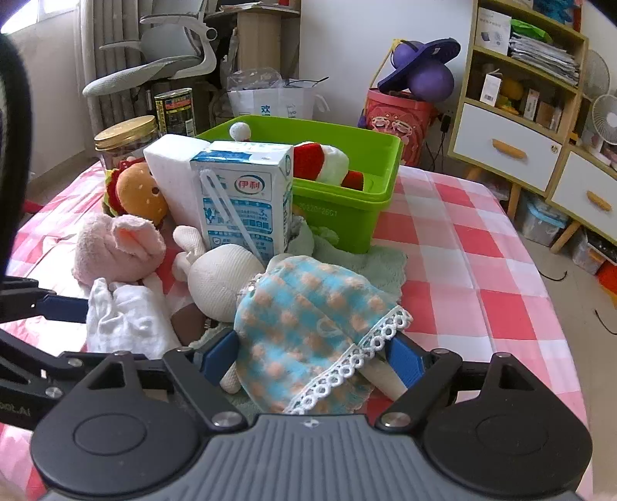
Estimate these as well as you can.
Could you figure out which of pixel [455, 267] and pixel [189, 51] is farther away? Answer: pixel [189, 51]
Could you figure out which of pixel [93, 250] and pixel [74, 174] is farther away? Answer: pixel [74, 174]
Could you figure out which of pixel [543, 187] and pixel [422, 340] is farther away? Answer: pixel [543, 187]
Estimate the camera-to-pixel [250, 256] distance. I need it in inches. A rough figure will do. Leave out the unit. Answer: 7
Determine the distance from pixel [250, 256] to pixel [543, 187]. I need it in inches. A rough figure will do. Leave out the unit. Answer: 39
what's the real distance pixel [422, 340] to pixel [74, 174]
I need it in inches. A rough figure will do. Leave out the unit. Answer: 71
